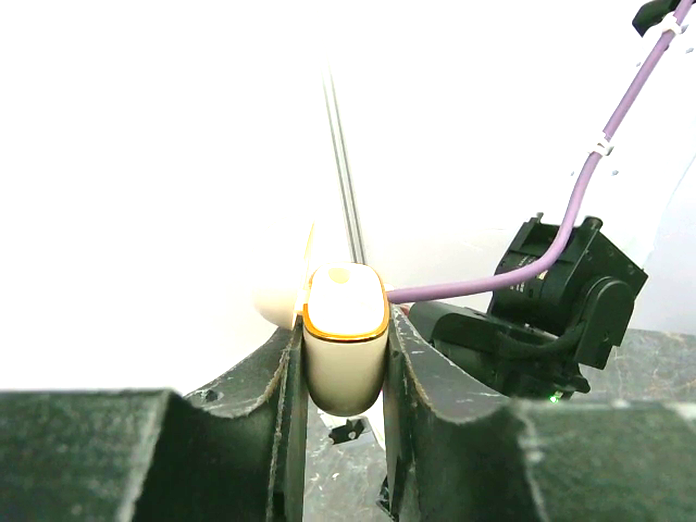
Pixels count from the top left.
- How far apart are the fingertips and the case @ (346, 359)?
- Measured from the fingertips, the case @ (346, 359) is 0.039m away.
